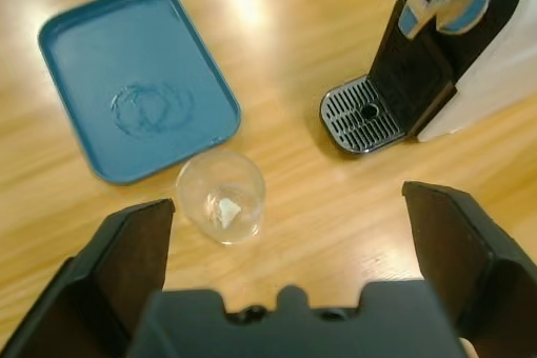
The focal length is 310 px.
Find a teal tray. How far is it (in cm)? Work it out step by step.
Location: (135, 77)
Endpoints: (66, 112), (206, 49)
Size in pixels = √((206 - 66)² + (112 - 49)²) = 154 px
Real size ≈ 17.2 cm
Distance from the camera = focal length × real size / size in pixels = 310 × 17.2 / 154 = 34.6 cm
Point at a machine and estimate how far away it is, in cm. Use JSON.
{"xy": [466, 24], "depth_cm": 20.9}
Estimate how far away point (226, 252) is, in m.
0.33
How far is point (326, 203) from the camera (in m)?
0.34
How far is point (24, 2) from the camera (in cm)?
37.6
